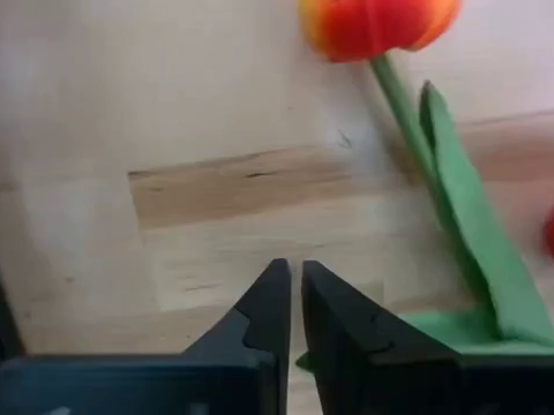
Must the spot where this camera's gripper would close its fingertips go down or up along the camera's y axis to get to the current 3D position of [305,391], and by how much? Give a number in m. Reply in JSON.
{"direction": "down", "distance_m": 0.040}

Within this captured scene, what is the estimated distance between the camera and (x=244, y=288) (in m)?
0.11

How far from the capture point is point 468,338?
0.376 feet

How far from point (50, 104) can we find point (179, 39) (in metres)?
0.04

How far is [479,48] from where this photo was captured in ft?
0.31

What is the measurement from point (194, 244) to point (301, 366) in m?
0.05

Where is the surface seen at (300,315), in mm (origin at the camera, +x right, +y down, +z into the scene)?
(6, 29, 99)

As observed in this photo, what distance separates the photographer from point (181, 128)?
95 millimetres

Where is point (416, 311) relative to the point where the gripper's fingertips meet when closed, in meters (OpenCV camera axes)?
(0.036, 0.012, 0.005)

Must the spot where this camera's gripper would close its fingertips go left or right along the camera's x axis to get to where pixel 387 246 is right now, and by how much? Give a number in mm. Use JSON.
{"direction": "right", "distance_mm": 26}

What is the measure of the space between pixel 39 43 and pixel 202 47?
0.04 meters

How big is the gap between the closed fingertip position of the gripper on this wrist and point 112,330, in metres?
0.06

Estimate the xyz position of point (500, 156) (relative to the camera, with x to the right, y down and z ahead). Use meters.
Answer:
(0.060, -0.014, 0.102)

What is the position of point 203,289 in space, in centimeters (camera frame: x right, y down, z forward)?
(-2.2, 2.4, 10.9)

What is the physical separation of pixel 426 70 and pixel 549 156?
42mm

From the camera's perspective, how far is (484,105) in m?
0.10

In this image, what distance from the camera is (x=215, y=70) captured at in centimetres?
9.2

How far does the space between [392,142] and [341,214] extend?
0.078ft

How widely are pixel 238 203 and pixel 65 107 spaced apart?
0.05 m

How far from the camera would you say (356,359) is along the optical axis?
6.2cm

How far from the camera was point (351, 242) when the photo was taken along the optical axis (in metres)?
0.11

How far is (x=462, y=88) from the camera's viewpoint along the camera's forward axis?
9.6 centimetres
